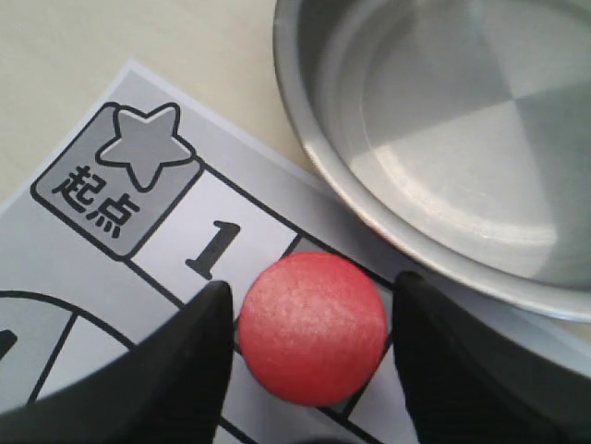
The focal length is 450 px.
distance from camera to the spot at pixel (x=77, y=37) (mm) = 199
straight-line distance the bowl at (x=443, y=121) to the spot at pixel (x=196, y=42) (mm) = 108
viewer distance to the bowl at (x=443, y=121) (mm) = 177
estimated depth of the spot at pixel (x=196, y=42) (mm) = 196
